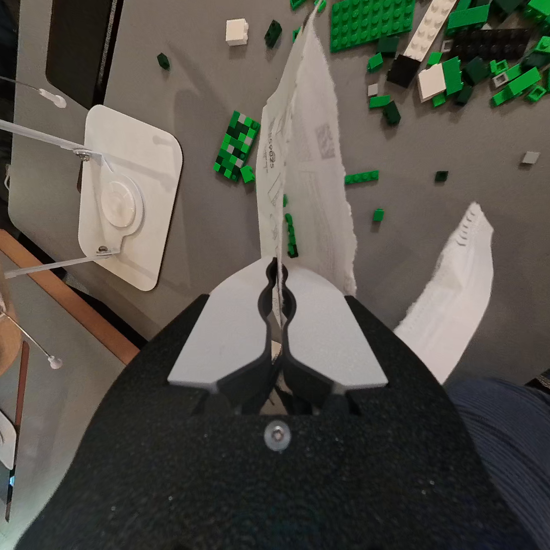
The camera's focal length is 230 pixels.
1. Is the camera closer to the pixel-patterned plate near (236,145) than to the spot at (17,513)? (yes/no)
yes
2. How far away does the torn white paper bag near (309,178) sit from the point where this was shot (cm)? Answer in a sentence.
Measured from the camera, the torn white paper bag near (309,178) is 10.2 cm away.
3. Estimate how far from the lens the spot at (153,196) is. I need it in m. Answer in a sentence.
The distance from the camera to the spot at (153,196) is 0.312 m.
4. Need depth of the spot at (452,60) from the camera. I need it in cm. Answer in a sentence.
In this image, the depth of the spot at (452,60) is roughly 18.0 cm.
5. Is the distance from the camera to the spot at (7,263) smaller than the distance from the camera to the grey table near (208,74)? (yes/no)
no
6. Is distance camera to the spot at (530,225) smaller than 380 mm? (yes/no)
yes
